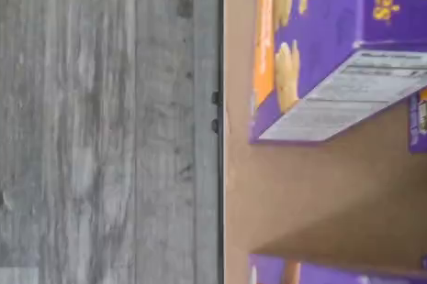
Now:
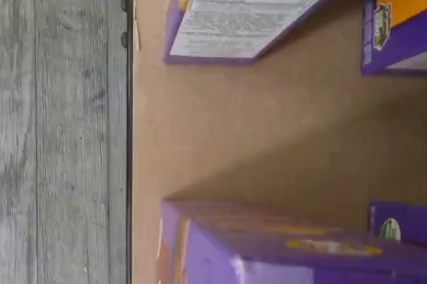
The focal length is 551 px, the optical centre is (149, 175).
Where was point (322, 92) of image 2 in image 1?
[379, 167]
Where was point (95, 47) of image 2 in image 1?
[184, 130]
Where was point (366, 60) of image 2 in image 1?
[414, 140]
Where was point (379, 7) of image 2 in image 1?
[422, 101]
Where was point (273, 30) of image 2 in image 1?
[345, 124]
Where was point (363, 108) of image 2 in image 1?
[413, 180]
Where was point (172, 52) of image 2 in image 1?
[260, 137]
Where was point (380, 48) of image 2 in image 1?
[425, 132]
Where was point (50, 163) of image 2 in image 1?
[146, 224]
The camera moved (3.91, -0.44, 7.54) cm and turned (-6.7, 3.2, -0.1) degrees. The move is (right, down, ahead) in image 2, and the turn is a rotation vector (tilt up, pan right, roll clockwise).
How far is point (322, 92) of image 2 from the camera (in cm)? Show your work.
Same point in image 1: (379, 167)
Lens distortion: small
With the camera's turn undone = (379, 167) rotated by (6.7, -3.2, 0.1) degrees = (345, 103)
Shift in x = 345 − 322 = 23 px
Pixels from centre = 345 − 149 = 196 px
Depth = (focal length × move right − pixels from centre × move ahead) ÷ shift = (551 × 3.91 − 196 × 7.54) ÷ 23 = (2154.41 − 1477.84) ÷ 23 = 676.57 ÷ 23 = 29.4 cm
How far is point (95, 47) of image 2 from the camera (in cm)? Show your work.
Same point in image 1: (184, 130)
Lens distortion: small
With the camera's turn undone = (184, 130) rotated by (6.7, -3.2, 0.1) degrees = (154, 64)
Shift in x = 154 − 95 = 59 px
Pixels from centre = 154 − 149 = 5 px
Depth = (focal length × move right − pixels from centre × move ahead) ÷ shift = (551 × 3.91 − 5 × 7.54) ÷ 59 = (2154.41 − 37.7) ÷ 59 = 2116.71 ÷ 59 = 35.9 cm
